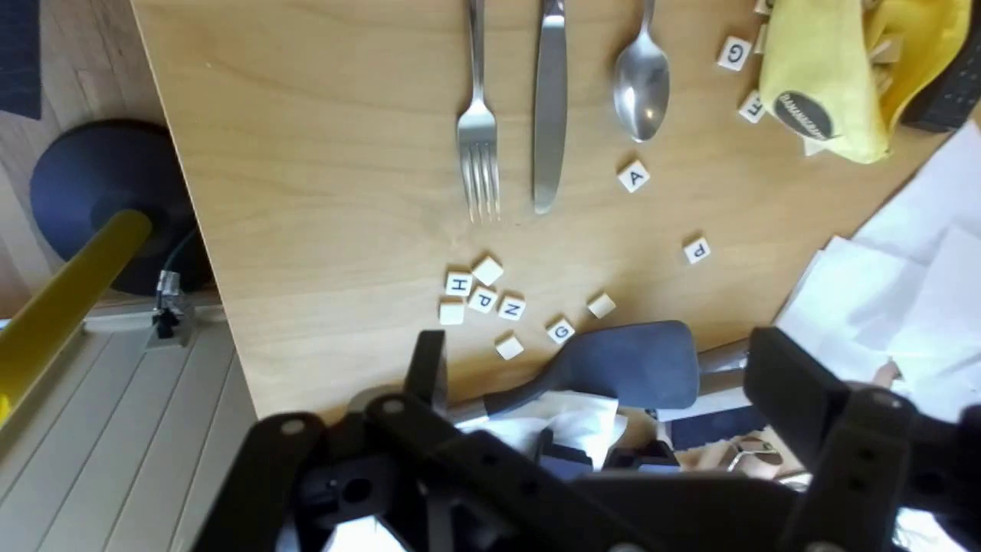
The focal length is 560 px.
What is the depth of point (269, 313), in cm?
43.3
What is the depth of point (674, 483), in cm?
9.5
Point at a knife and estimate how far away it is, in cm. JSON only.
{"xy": [549, 81], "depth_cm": 37.7}
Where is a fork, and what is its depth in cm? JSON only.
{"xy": [475, 125], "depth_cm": 38.3}
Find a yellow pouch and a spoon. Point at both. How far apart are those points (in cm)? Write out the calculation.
Yellow pouch: pixel (818, 94), depth ≈ 38.0 cm
Spoon: pixel (641, 75), depth ≈ 37.9 cm
Offset in the image plane ≈ 12.1 cm
Depth offset = 38.0 - 37.9 = 0.1 cm
Straight-line distance = √(offset in the image plane² + depth offset²) = √(12.1² + 0.1²) = 12.1 cm
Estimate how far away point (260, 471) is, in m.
0.095
